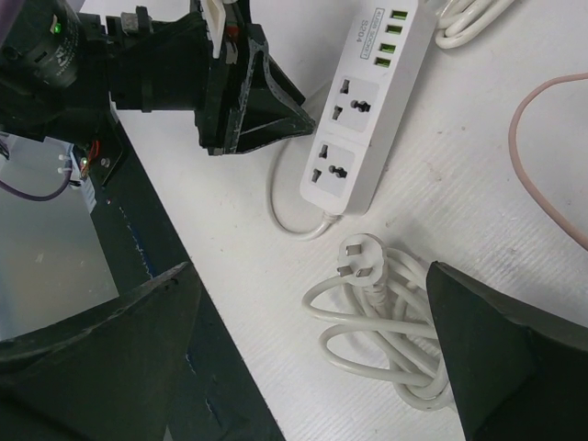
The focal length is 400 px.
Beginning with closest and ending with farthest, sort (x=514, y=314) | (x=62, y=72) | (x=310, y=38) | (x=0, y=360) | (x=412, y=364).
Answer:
(x=0, y=360) → (x=514, y=314) → (x=62, y=72) → (x=412, y=364) → (x=310, y=38)

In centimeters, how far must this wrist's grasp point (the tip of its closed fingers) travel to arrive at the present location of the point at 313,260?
18.6

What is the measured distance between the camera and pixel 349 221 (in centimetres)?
31.9

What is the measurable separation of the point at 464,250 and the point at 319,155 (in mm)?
126

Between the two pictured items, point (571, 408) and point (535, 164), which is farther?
point (535, 164)

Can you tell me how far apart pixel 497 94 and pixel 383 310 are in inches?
6.63

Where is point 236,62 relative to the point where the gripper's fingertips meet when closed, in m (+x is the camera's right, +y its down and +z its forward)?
(-0.043, -0.116, 0.097)

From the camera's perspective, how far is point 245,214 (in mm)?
391

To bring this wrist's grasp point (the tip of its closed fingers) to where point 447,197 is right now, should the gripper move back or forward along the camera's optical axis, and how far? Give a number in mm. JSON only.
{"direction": "forward", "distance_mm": 125}

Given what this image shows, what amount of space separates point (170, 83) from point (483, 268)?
235 millimetres

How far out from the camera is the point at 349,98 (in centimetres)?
28.5

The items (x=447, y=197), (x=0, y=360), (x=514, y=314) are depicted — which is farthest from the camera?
(x=447, y=197)

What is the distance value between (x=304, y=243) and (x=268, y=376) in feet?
0.39

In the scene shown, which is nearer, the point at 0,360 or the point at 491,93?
the point at 0,360

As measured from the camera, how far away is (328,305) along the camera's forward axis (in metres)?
0.32

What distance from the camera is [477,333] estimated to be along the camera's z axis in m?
0.10

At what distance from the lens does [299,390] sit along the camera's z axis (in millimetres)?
324

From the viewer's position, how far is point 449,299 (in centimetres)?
12.2

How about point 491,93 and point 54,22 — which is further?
point 491,93

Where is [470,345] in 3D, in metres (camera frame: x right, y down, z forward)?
(0.049, 0.035, 0.106)

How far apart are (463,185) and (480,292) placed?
182mm

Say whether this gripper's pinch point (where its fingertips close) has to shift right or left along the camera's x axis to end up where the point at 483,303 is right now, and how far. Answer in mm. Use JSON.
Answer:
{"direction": "right", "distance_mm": 41}

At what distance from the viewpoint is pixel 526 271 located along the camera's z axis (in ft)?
0.78

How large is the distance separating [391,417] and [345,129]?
208mm

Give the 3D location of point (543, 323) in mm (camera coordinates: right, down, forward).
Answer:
(55, 23, 84)

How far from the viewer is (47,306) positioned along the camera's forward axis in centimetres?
61.8

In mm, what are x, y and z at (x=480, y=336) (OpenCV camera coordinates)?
(48, 30, 100)
